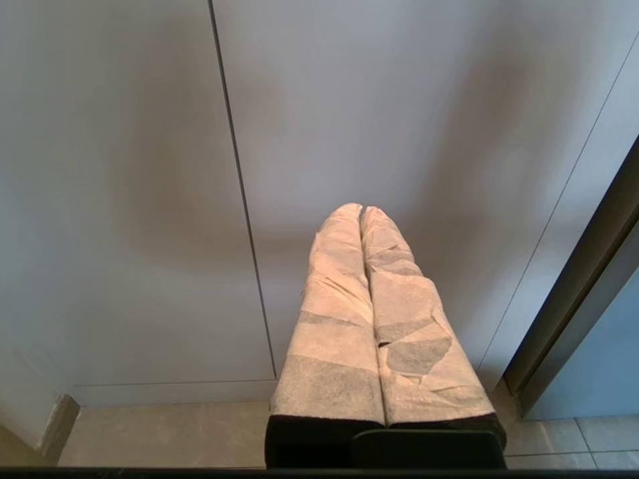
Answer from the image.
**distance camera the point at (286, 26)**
43.0 cm

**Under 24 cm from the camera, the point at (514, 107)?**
no

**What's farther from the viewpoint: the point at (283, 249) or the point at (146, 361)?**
the point at (146, 361)

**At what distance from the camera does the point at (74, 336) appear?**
76.2 cm

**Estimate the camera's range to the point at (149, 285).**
68.3 cm

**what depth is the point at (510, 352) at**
92.7 cm

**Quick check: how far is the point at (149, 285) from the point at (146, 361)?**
24.1 cm

